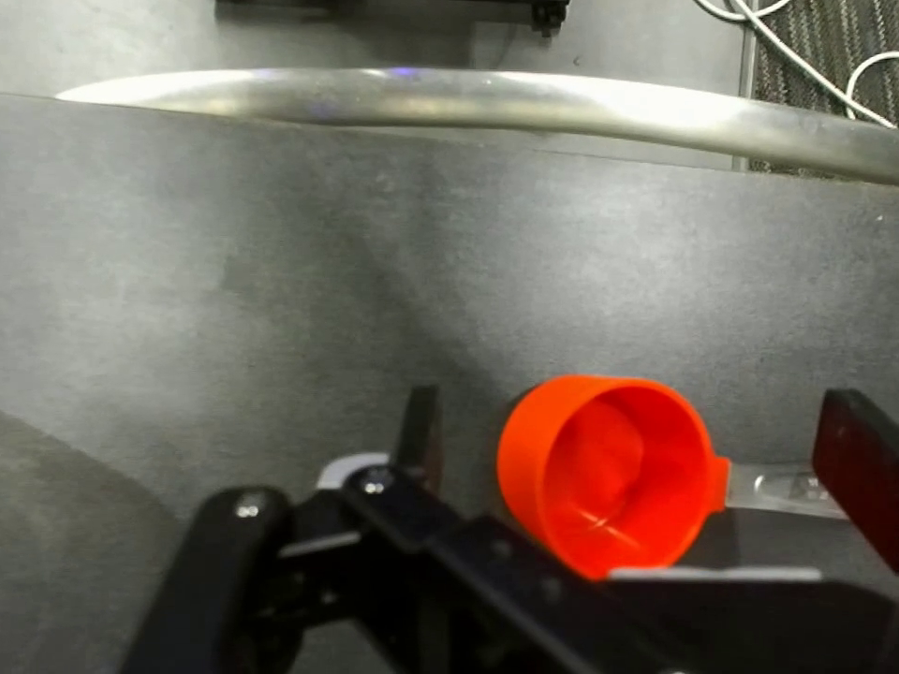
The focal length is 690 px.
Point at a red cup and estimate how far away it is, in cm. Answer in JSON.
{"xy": [611, 469], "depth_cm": 21.4}
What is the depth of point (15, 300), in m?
0.21
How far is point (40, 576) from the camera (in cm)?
20.9
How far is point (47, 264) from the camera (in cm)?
21.1
